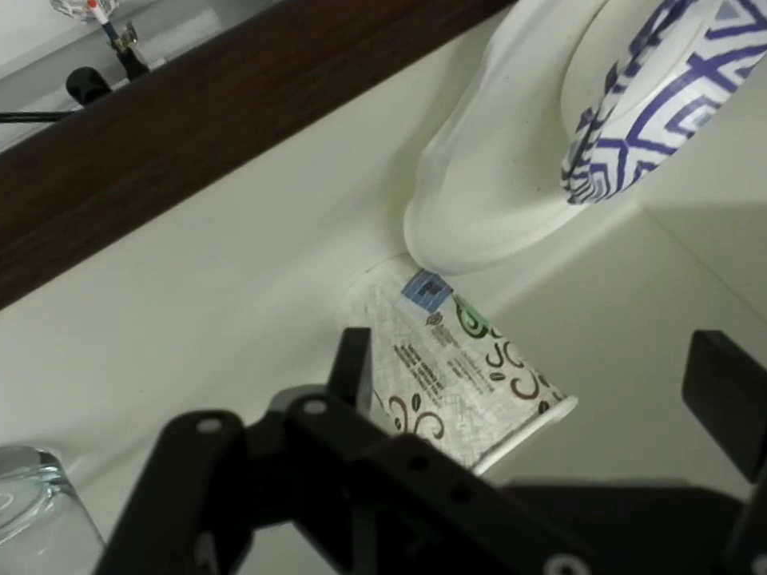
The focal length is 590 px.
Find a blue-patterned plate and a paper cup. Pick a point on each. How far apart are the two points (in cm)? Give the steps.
Blue-patterned plate: pixel (621, 146), depth ≈ 31.8 cm
Paper cup: pixel (464, 396), depth ≈ 26.4 cm
Gap across the image ≈ 15.4 cm
Depth gap = 31.8 − 26.4 = 5.4 cm
Straight-line distance = √(gap across the image² + depth gap²) = √(15.4² + 5.4²) = 16.3 cm
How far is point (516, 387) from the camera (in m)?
0.266
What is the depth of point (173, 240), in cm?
19.6
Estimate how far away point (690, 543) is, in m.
0.083
